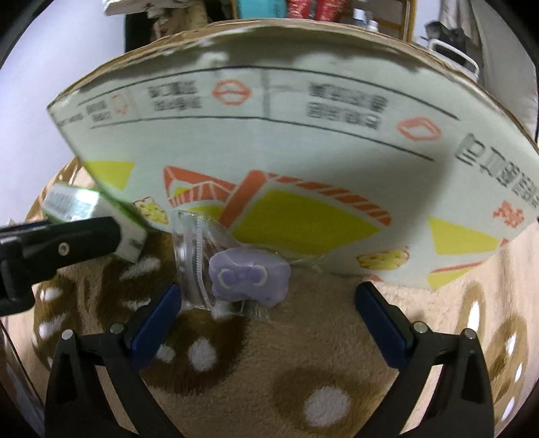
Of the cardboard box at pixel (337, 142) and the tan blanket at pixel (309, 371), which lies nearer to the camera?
cardboard box
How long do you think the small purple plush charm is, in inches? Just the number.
1.5
